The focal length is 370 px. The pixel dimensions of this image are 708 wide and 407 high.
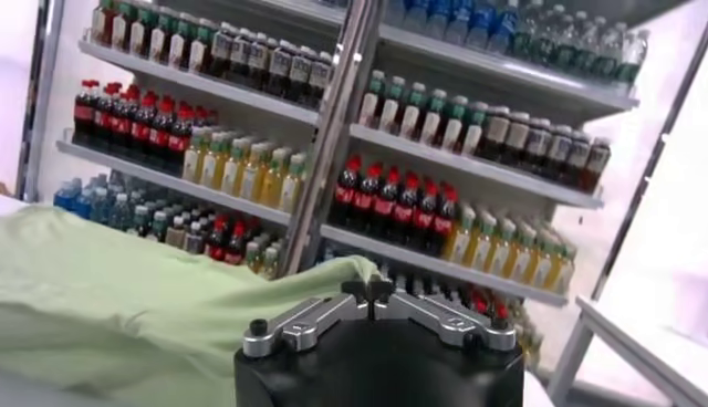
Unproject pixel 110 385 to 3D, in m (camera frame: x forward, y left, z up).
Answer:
(0.303, 0.207, -0.148)

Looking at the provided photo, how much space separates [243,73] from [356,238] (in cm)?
68.5

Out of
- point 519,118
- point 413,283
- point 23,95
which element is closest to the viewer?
point 519,118

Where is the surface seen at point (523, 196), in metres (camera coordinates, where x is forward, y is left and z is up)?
(1.537, -0.695, 0.050)

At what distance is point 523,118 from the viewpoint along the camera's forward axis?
3.955ft

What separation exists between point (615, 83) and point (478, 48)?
1.519 feet

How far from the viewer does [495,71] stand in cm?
121.6

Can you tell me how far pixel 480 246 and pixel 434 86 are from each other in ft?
2.195

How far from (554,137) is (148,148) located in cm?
139.2

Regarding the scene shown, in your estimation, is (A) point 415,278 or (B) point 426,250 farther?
(A) point 415,278

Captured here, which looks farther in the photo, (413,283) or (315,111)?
(413,283)

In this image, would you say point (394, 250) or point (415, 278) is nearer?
point (394, 250)

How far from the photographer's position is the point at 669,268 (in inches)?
69.07

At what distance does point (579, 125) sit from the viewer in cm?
149.2

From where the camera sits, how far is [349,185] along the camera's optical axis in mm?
1252

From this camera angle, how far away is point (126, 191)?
1398 millimetres

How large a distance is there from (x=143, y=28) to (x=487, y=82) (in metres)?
1.233

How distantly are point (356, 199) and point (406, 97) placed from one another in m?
0.381

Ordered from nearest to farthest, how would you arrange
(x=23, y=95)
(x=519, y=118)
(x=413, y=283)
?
(x=519, y=118), (x=413, y=283), (x=23, y=95)

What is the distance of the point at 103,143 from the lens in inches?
51.18

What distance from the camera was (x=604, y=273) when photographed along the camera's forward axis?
44.60 inches

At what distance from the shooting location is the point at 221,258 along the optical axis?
4.291ft

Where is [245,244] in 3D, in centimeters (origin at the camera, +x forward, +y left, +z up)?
(133.0, 41.1, -13.4)
